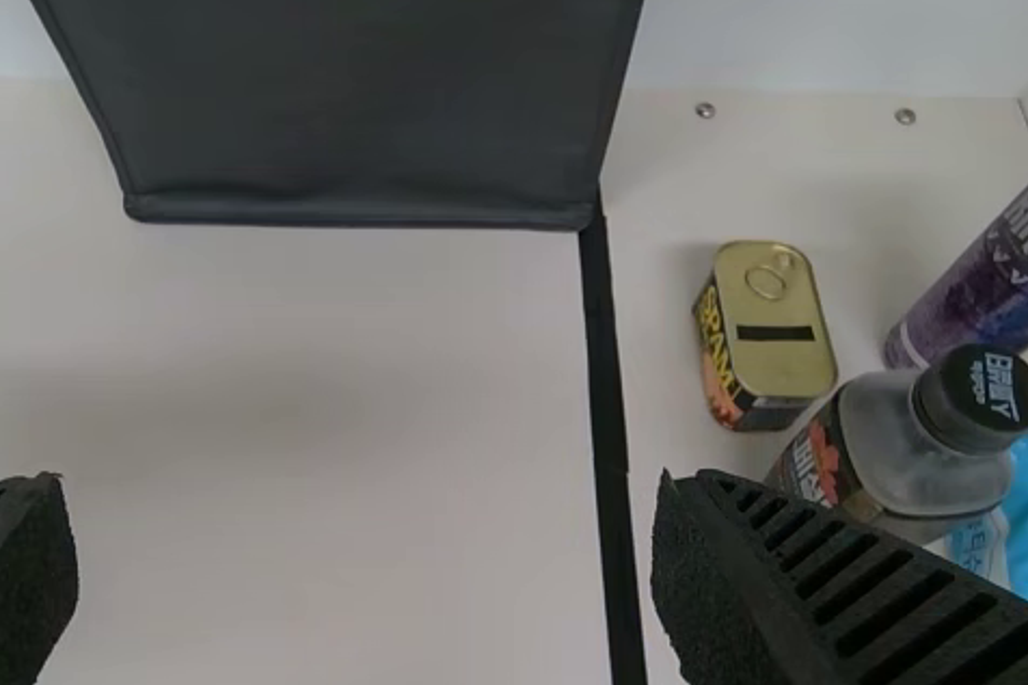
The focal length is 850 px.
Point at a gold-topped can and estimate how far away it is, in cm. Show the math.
Location: (761, 325)
Endpoints: (751, 242), (777, 428)
Apparent size = √((777 − 751)² + (428 − 242)²) = 188 px
Real size ≈ 11.0 cm
Distance from the camera = focal length × real size ÷ apparent size = 850 × 11.0 ÷ 188 = 49.7 cm
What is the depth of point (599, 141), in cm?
48.2
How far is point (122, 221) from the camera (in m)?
0.541
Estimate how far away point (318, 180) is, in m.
0.511
